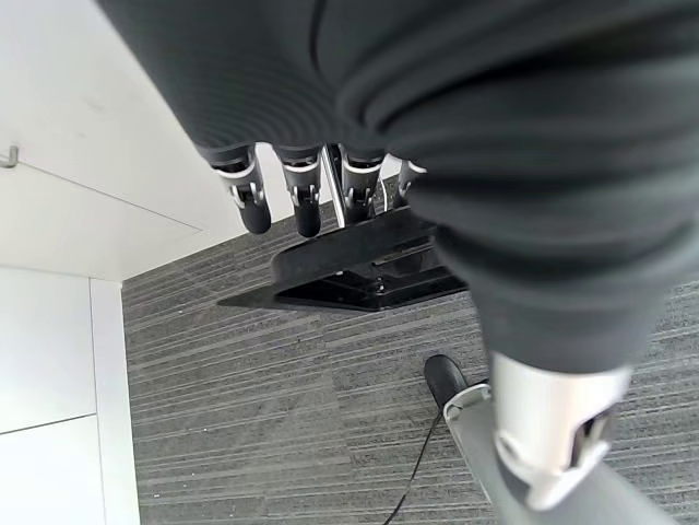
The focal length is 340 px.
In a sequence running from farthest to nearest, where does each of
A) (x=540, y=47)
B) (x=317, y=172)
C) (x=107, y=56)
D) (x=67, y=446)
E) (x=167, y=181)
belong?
(x=67, y=446)
(x=167, y=181)
(x=107, y=56)
(x=317, y=172)
(x=540, y=47)

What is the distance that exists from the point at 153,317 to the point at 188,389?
0.231 meters

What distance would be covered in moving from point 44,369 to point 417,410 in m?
0.876

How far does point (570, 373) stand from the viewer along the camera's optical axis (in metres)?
0.069

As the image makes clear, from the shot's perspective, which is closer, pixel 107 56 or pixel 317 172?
pixel 317 172

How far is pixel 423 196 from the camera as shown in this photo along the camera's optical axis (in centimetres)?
6.5

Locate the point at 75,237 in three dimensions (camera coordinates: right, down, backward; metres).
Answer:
(-0.586, -0.095, -0.715)

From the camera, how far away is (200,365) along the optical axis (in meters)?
0.880

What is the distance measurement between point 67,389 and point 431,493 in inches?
35.16

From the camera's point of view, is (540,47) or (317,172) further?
(317,172)

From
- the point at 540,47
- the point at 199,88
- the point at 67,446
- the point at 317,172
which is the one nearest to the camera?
the point at 540,47

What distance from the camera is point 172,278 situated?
3.092 feet

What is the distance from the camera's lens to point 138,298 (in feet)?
3.207

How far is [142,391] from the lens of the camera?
0.936 metres

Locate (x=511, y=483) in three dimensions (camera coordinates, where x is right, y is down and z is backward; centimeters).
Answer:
(6.1, 7.8, -13.2)

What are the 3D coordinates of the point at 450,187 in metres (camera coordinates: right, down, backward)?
(0.016, -0.017, -0.059)

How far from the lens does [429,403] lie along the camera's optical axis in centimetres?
68.3

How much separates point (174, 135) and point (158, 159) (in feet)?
0.218

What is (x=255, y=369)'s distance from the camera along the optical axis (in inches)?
32.48

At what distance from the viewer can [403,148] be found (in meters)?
0.061

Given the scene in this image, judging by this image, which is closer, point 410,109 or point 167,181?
point 410,109

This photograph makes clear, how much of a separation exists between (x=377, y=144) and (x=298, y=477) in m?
0.845

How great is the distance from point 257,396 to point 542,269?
33.47 inches
